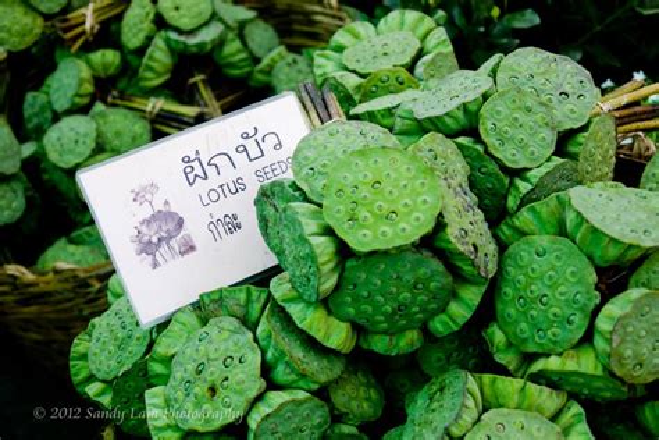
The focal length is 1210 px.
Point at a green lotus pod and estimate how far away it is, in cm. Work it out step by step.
Pixel: (391, 291)
Endpoints: (328, 301), (452, 281)
Span in the image = √((452 - 328)² + (301 - 281)²) = 126 px
Physical span ≈ 9.1 cm
Depth = focal length · physical span / span in the image = 1210 · 9.1 / 126 = 87.4 cm
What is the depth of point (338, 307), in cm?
89.8
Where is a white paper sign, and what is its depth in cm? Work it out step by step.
Pixel: (193, 205)
Endpoints: (121, 277), (296, 99)
Span in the image = √((296 - 121)² + (277 - 99)²) = 250 px
Physical span ≈ 20.7 cm
Depth = focal length · physical span / span in the image = 1210 · 20.7 / 250 = 100.2 cm
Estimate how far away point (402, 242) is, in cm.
85.6
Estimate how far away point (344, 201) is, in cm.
87.4
